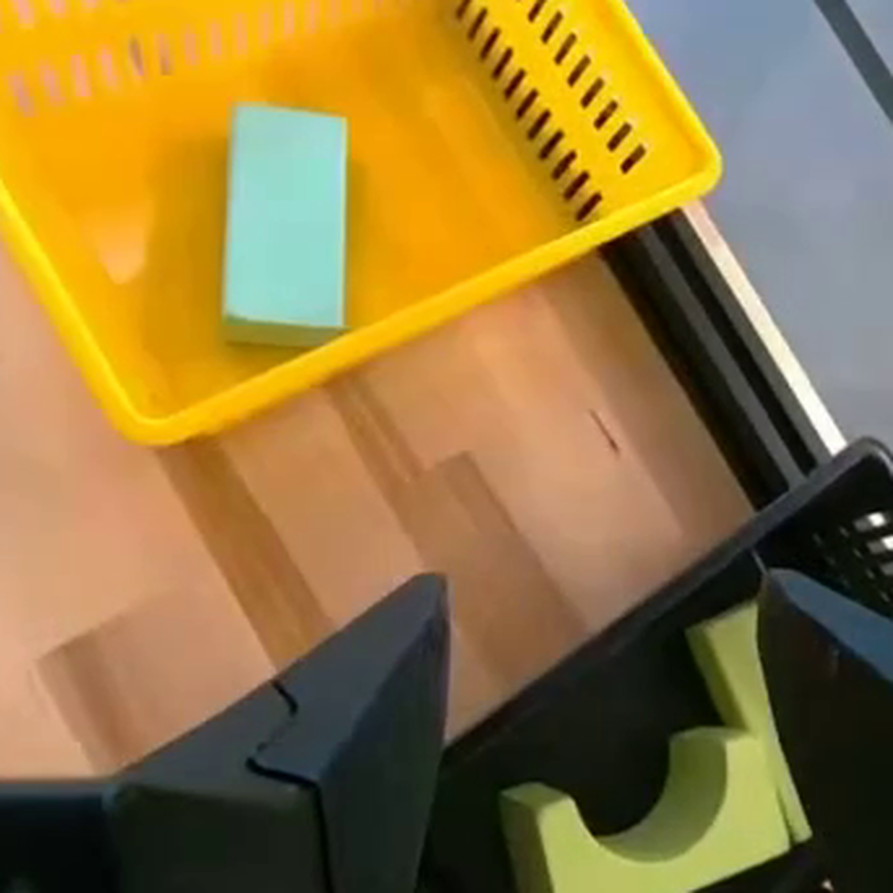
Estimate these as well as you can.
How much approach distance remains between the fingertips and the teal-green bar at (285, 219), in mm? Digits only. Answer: 124
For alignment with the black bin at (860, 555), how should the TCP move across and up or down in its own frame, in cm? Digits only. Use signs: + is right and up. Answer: (7.7, -4.7)
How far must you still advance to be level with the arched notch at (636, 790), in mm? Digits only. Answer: 84
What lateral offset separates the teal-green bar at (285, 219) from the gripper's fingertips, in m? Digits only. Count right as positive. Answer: -0.073
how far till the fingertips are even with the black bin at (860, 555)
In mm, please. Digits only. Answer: 108
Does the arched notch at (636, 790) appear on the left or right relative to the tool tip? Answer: right
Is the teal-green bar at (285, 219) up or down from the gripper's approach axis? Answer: up
